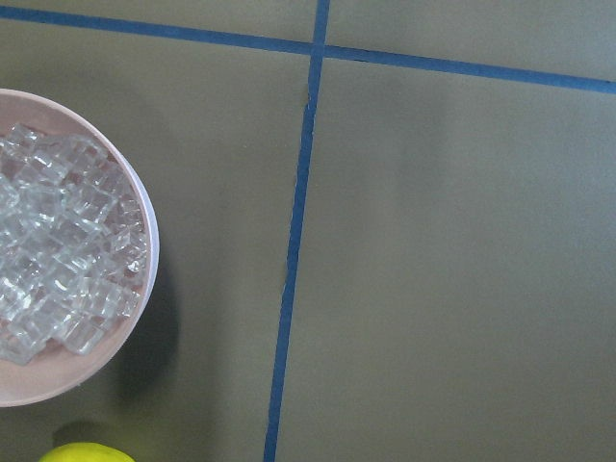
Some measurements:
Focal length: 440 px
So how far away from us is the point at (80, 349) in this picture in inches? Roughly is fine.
13 inches
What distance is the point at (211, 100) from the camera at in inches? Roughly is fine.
15 inches
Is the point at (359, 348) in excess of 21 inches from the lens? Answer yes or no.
no
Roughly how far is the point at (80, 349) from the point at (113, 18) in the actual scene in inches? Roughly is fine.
10 inches
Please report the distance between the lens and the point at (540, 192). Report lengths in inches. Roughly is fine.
15 inches
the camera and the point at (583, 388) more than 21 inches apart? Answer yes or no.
no
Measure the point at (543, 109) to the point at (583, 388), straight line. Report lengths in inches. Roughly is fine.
10 inches
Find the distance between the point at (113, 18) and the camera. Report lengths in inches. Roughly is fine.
14 inches
